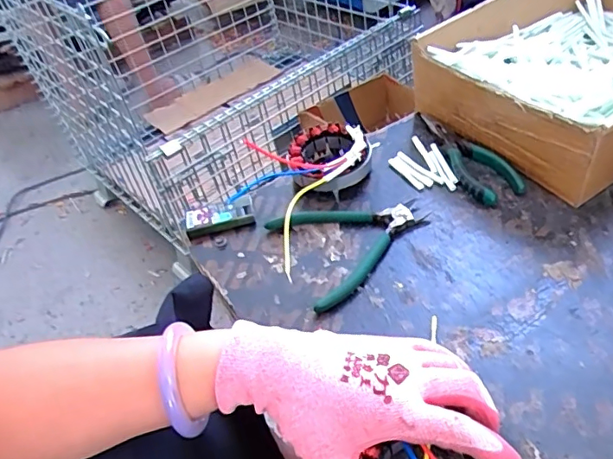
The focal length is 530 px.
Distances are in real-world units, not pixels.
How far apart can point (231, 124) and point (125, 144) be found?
31.5 centimetres

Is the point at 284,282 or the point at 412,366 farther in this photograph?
the point at 284,282

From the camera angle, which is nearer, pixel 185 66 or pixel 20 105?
pixel 185 66

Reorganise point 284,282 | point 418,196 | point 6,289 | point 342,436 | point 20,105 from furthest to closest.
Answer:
point 20,105 > point 6,289 > point 418,196 > point 284,282 > point 342,436

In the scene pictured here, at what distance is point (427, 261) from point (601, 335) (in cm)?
15.0

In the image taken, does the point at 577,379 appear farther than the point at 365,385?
Yes

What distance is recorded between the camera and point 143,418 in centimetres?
32.3

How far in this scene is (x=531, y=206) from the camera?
48.5cm

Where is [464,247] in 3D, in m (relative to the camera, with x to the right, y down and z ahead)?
(0.143, 0.016, 0.462)

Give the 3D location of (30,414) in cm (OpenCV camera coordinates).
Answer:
(-15.7, 10.6, 31.5)

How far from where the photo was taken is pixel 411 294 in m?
0.436

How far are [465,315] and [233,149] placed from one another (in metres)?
0.798

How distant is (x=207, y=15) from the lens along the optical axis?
1857mm

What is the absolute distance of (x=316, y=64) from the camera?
1.207 meters

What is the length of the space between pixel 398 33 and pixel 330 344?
1.114 metres

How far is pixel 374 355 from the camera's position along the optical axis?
314mm

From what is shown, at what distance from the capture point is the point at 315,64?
3.979ft

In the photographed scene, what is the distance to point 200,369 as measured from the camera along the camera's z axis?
1.014 ft

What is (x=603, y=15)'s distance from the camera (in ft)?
2.128

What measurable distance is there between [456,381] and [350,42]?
1.047m

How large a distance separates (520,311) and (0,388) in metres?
0.357

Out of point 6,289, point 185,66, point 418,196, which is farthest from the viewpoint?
point 185,66

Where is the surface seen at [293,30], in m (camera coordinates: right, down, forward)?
(-0.039, -0.665, 1.780)
